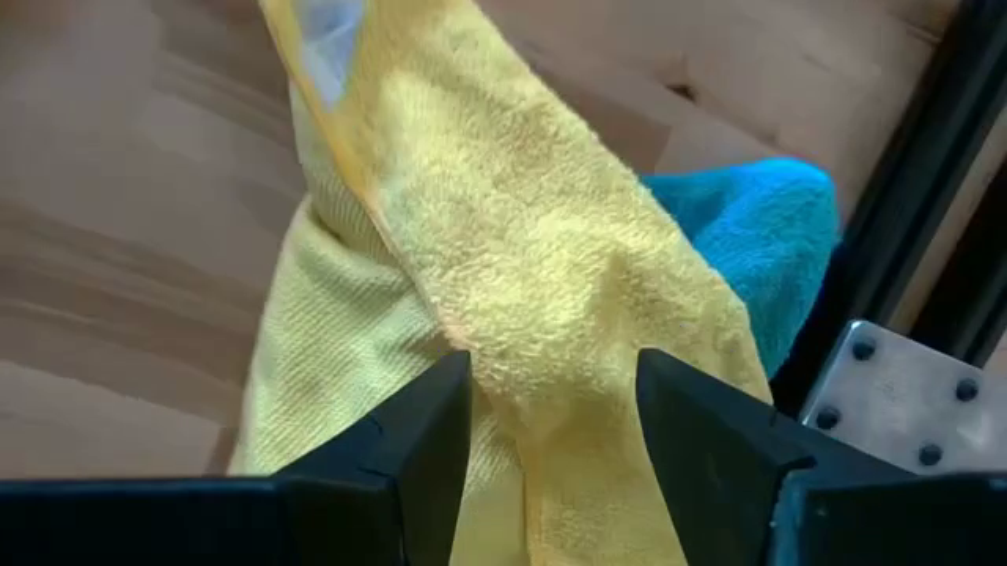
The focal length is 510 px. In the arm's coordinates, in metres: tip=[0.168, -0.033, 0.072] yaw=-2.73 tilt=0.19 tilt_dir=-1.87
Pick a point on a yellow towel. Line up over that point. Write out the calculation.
Yellow towel: at (540, 272)
Going straight down, the gripper lands at: (540, 330)
Error right in the picture ≈ 0.002 m
Error up in the picture ≈ 0.014 m
Picture right, in the arm's axes = (cos(yaw), sin(yaw)) = (cos(-2.73), sin(-2.73)) = (-0.916, -0.400)
Picture up, in the arm's axes = (-sin(yaw), cos(yaw)) = (0.400, -0.916)
Move = error right × picture right + error up × picture up = 0.002 × (-0.916, -0.400) + 0.014 × (0.400, -0.916) = (0.004, -0.014) m
Goal = tip + move = (0.168, -0.033) + (0.004, -0.014) = (0.172, -0.047) m
Distance to move = √(0.004² + (-0.014)²) = 0.015 m
Lined up to begin with (within 0.02 m)? 0.015 < 0.02, so yes
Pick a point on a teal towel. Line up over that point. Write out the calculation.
Teal towel: at (752, 211)
Going straight down, the gripper lands at: (540, 330)
Error right in the picture ≈ 0.080 m
Error up in the picture ≈ 0.029 m
Picture right, in the arm's axes = (cos(yaw), sin(yaw)) = (cos(-2.73), sin(-2.73)) = (-0.916, -0.400)
Picture up, in the arm's axes = (-sin(yaw), cos(yaw)) = (0.400, -0.916)
Move = error right × picture right + error up × picture up = 0.080 × (-0.916, -0.400) + 0.029 × (0.400, -0.916) = (-0.062, -0.059) m
Goal = tip + move = (0.168, -0.033) + (-0.062, -0.059) = (0.106, -0.092) m
Distance to move = √((-0.062)² + (-0.059)²) = 0.086 m
Lined up to begin with (within 0.02 m)? 0.086 ≥ 0.02, so no
